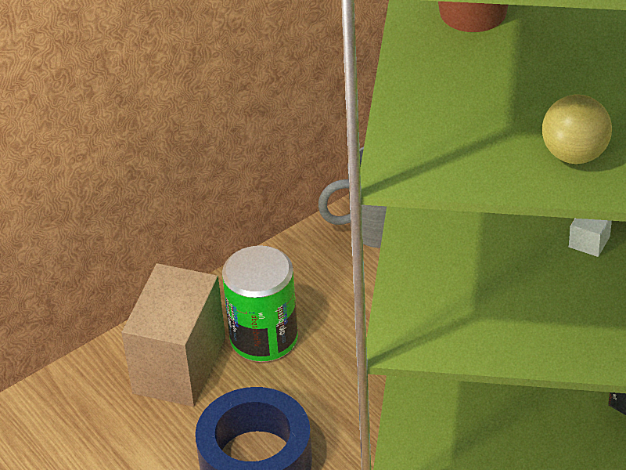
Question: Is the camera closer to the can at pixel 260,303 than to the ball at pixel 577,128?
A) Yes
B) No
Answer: B)

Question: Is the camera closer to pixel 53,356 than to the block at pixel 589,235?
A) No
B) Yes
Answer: A)

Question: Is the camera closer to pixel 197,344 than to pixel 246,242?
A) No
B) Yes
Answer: B)

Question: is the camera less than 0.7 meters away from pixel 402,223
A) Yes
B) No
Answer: B)

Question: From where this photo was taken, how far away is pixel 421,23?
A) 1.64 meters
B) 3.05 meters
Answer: A)

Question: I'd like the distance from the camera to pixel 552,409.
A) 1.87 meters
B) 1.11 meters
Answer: A)

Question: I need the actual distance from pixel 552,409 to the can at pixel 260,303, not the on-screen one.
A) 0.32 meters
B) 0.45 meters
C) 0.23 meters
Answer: A)

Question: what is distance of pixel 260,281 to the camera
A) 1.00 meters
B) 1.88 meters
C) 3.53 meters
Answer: B)

